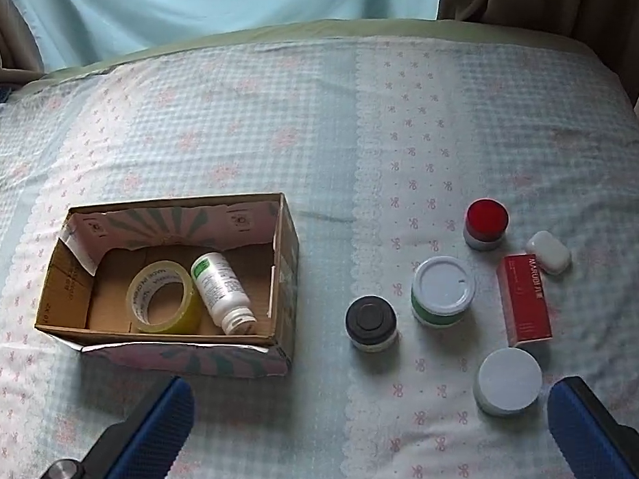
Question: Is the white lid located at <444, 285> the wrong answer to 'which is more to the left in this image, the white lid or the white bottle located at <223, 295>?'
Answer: yes

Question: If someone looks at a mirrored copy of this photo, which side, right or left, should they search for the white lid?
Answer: left

